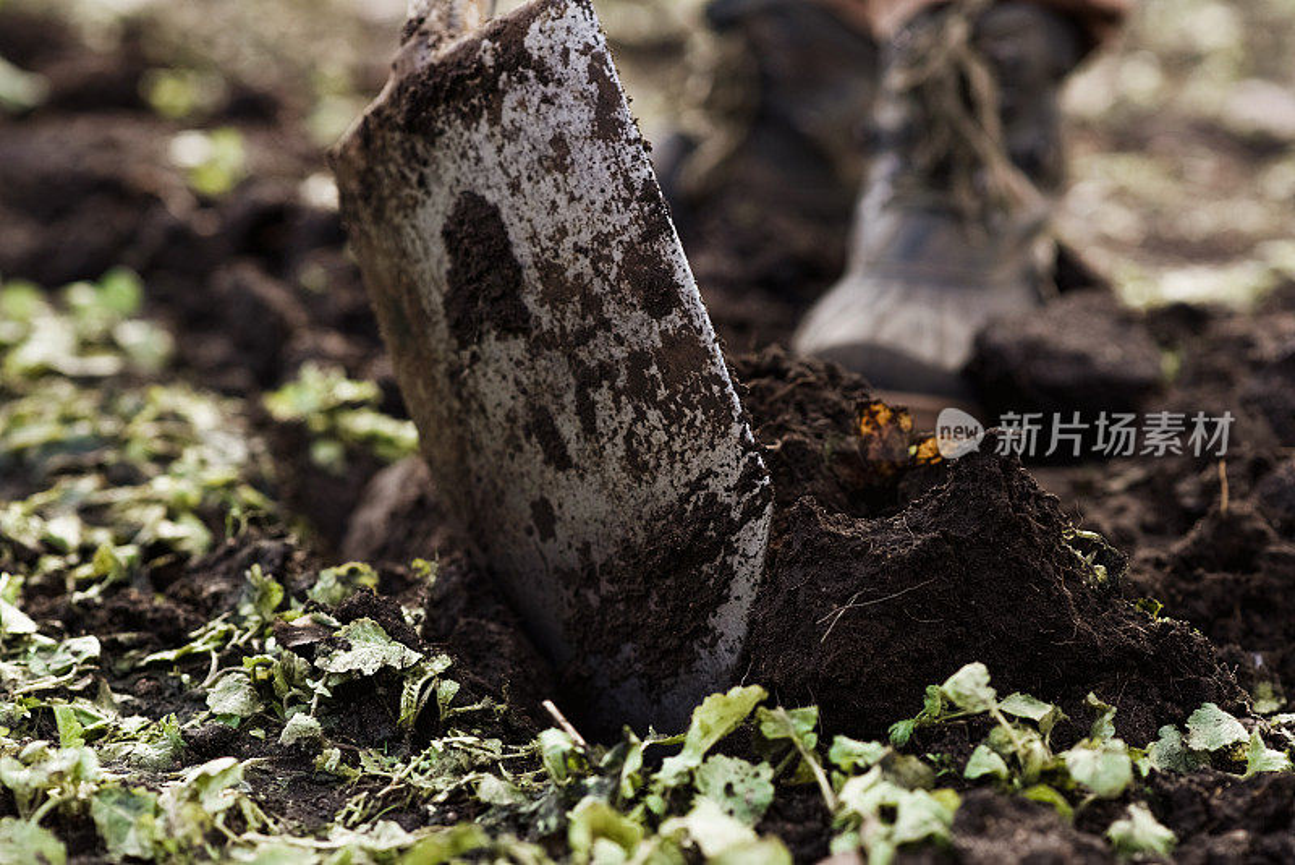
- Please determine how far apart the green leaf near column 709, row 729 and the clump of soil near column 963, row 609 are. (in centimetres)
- Looks like 13 cm.
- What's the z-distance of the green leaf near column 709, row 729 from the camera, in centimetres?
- About 73 cm from the camera.
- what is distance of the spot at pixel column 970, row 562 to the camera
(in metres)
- 0.78 m from the camera.
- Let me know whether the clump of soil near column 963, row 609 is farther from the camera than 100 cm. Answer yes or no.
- No
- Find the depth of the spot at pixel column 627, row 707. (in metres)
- I'd estimate 0.86 m.
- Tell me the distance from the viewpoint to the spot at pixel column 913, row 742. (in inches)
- Its depth is about 30 in.
